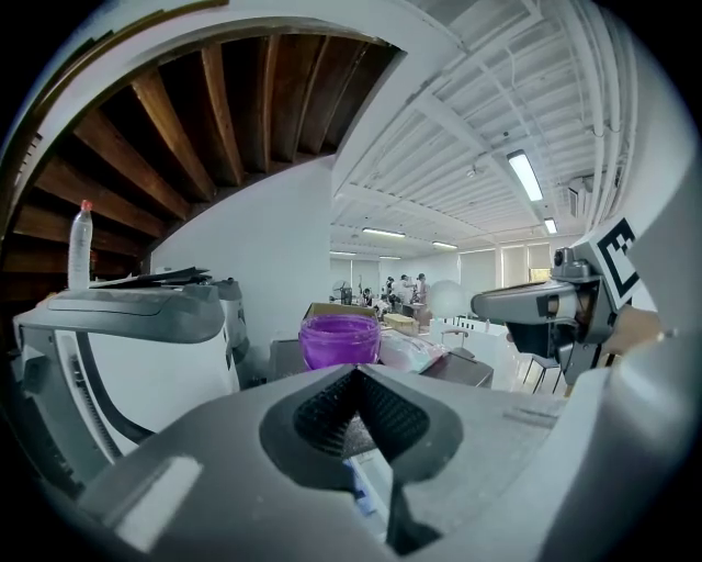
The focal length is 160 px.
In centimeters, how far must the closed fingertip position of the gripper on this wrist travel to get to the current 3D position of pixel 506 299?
14.3

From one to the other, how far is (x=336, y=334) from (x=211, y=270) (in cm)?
144.9

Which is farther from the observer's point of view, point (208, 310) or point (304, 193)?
point (304, 193)

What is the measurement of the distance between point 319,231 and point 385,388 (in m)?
1.623

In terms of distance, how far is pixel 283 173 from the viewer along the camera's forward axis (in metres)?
1.342

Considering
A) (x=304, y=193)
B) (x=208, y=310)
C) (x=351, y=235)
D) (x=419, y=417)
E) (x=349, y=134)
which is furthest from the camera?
(x=351, y=235)

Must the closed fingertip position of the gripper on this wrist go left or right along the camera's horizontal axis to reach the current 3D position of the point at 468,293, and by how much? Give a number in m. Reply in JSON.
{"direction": "right", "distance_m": 0.121}

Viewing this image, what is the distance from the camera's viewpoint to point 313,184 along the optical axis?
1.494m

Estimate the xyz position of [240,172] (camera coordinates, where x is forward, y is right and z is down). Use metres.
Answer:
(1.056, -0.912, -0.890)

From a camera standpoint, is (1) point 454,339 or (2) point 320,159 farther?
(1) point 454,339

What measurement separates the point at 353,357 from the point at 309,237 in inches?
56.17

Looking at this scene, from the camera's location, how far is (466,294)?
0.163m

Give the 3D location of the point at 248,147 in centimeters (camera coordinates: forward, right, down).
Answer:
(88.3, -75.2, -97.0)

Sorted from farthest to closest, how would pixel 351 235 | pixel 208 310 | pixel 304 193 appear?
pixel 351 235 > pixel 304 193 > pixel 208 310

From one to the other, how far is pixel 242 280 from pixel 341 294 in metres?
4.174

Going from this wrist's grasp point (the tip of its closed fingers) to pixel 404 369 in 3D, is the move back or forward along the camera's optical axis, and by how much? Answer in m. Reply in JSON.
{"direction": "forward", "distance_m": 0.261}

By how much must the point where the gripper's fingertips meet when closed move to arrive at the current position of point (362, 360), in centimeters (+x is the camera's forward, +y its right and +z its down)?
(16.6, 0.9, 8.6)

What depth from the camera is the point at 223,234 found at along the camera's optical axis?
1.159 meters

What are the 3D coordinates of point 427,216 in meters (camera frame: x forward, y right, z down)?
(2.998, 1.470, -1.290)

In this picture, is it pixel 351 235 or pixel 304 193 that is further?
pixel 351 235

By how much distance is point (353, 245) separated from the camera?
15.706ft

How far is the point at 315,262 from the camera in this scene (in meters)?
1.559

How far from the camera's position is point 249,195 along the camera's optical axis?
4.029 ft

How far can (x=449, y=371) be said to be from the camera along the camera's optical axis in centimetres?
38.7

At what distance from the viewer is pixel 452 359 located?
454 mm

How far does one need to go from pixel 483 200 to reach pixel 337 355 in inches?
135.40

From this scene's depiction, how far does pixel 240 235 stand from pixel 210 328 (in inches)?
47.11
